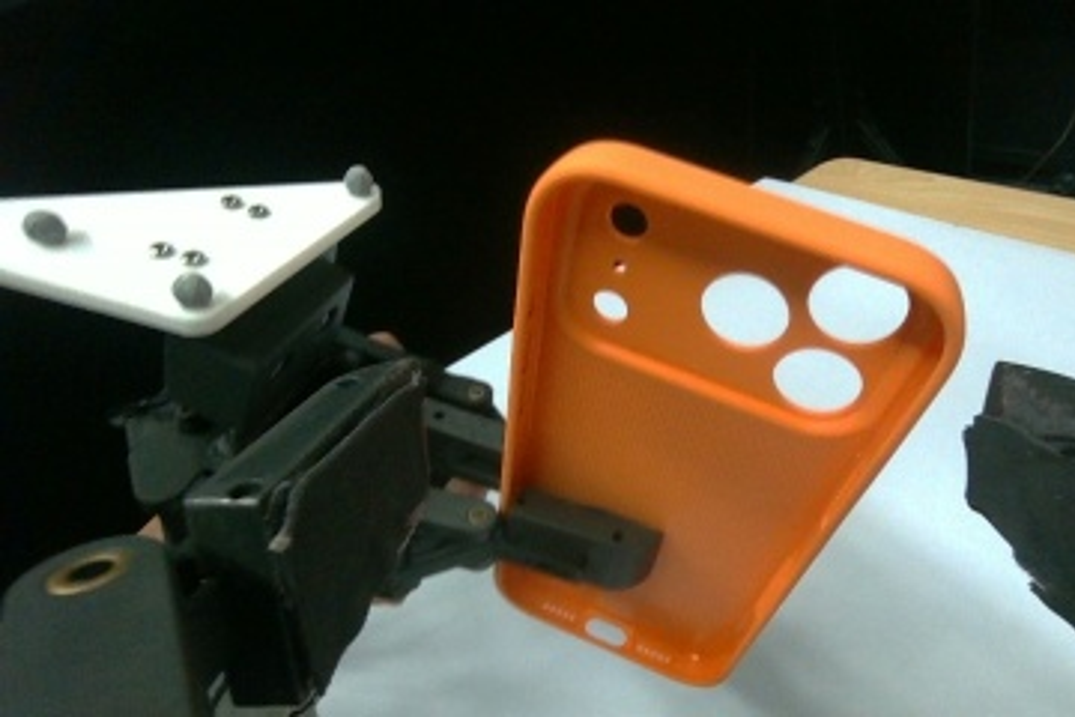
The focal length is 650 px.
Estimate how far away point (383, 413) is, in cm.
7.7
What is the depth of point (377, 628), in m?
0.336
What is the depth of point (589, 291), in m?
0.127
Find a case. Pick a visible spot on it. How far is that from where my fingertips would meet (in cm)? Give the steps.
Where the fingertips would meet: at (683, 394), depth ~ 11.2 cm
Case: at (718, 434), depth ~ 13.8 cm
Forward = object depth - fingertip depth = 13.8 - 11.2 = 2.6 cm
Right of the fingertips ~ 0.9 cm
Down from the fingertips ~ 1.0 cm
Distance = sqrt(forward**2 + right**2 + down**2) = sqrt(2.6**2 + 0.9**2 + 1.0**2) = 2.9 cm
